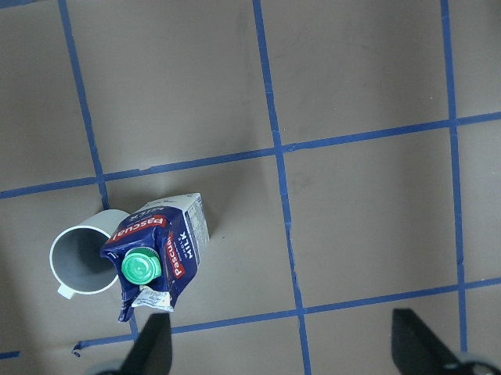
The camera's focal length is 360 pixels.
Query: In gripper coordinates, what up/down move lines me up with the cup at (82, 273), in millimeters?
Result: down: 82
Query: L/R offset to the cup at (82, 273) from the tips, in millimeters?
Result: left: 225
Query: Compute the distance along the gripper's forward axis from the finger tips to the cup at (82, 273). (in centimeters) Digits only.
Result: 28.8
